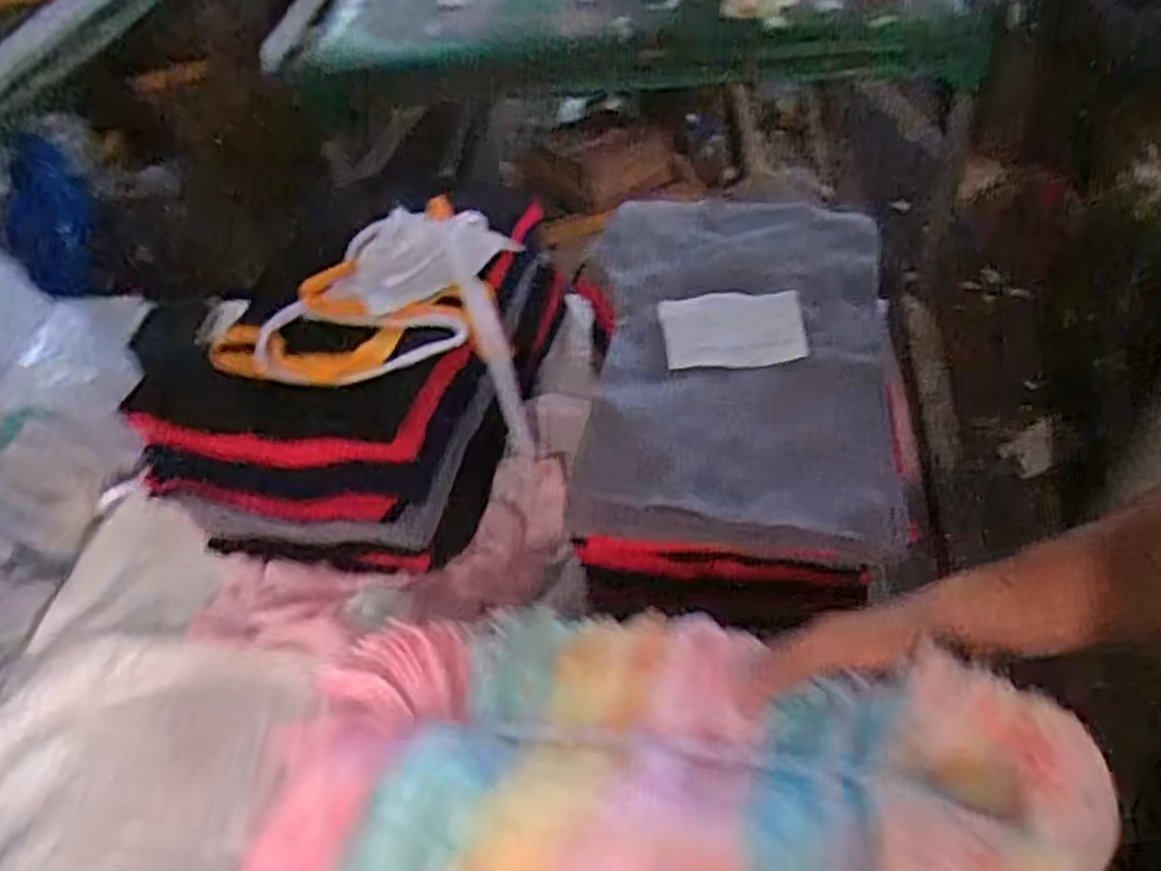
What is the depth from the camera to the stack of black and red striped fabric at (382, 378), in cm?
66.6
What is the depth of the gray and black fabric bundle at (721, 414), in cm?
64.8
